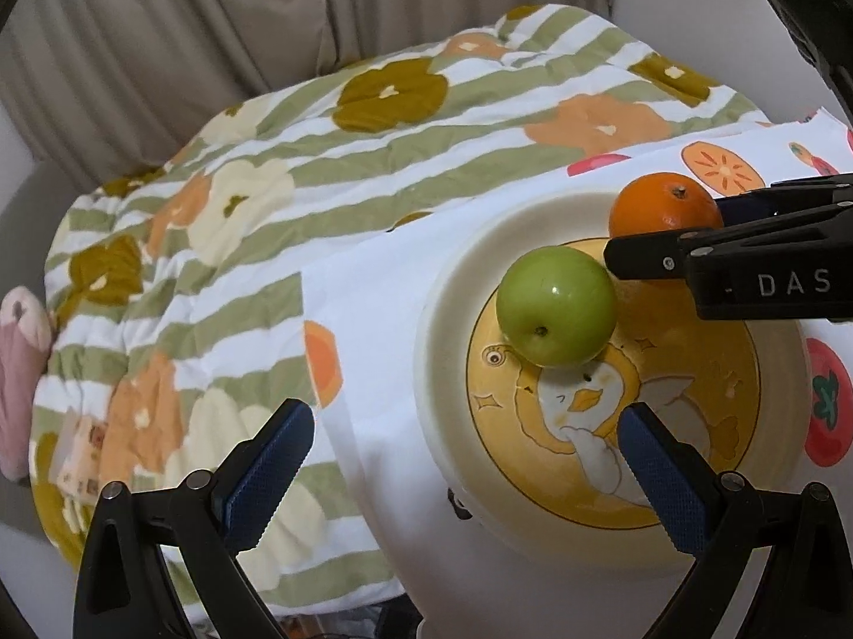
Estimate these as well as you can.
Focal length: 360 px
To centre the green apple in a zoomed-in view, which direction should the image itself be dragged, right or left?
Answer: left
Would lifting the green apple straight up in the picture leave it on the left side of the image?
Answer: no
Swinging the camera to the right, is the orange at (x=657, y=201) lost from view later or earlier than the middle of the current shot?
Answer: later
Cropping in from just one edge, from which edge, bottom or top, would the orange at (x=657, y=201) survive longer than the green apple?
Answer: bottom
